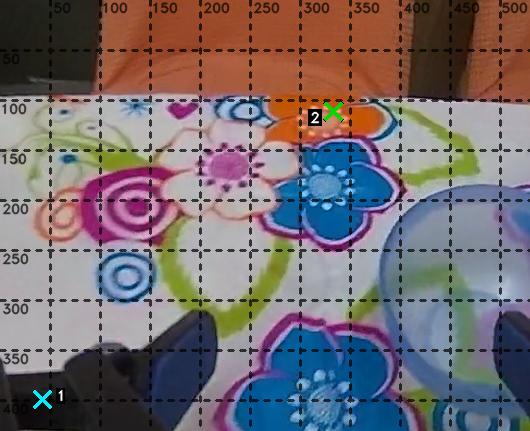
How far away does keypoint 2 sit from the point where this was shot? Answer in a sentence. The camera is separated from keypoint 2 by 13.0 inches.
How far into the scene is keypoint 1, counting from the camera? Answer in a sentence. Keypoint 1 has a depth from the camera of 3.8 inches.
